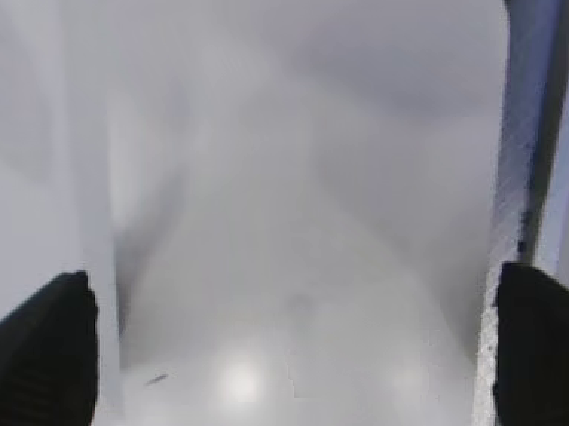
- depth at the eraser at column 300, row 204: 125 mm.
- point column 309, row 48 z-depth: 116 mm.
- farther-by point column 116, row 411 vs point column 125, row 64: 62 mm.
- closer to camera (point column 461, row 126 vs point column 9, row 156): Point column 461, row 126.
- point column 502, row 155 distance from lens: 147 mm.
